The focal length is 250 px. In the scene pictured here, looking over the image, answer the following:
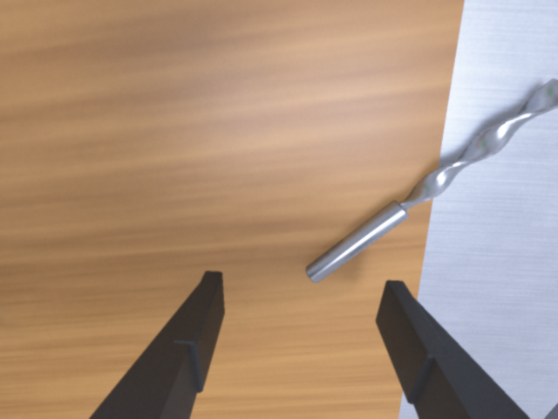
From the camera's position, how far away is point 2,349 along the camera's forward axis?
0.399 ft

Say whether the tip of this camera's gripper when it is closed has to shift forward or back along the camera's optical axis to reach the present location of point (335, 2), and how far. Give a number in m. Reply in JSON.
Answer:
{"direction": "back", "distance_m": 0.018}

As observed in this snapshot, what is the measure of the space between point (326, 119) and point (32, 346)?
0.552 ft

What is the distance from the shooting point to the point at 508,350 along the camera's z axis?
11.7 centimetres

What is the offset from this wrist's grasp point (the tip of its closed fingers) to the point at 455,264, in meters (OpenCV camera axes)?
(0.061, -0.007, 0.016)

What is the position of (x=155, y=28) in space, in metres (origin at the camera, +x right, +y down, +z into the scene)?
(-0.032, -0.047, 0.066)

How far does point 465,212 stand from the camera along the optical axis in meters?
0.087

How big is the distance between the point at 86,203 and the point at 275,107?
0.073m

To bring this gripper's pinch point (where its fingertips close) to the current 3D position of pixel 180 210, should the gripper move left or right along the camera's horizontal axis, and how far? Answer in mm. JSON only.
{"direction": "left", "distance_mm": 42}

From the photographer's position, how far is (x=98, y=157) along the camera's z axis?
0.081 meters

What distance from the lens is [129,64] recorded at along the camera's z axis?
6.9cm

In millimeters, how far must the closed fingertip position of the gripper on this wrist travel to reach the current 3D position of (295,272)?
19

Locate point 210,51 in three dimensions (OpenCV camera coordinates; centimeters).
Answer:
(-1.9, -4.3, 6.8)

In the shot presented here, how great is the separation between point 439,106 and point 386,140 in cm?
1.7

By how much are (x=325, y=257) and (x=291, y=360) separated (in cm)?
6.6

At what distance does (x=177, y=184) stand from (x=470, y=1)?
0.312ft

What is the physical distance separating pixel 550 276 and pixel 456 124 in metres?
0.078

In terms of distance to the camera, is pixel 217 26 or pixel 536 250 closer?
pixel 217 26

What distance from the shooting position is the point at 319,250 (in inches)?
3.72

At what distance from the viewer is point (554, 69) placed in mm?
69

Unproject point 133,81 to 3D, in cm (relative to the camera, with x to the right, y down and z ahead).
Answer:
(-4.1, -3.6, 7.1)

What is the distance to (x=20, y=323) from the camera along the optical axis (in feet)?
0.373

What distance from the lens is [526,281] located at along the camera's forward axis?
9.9 cm
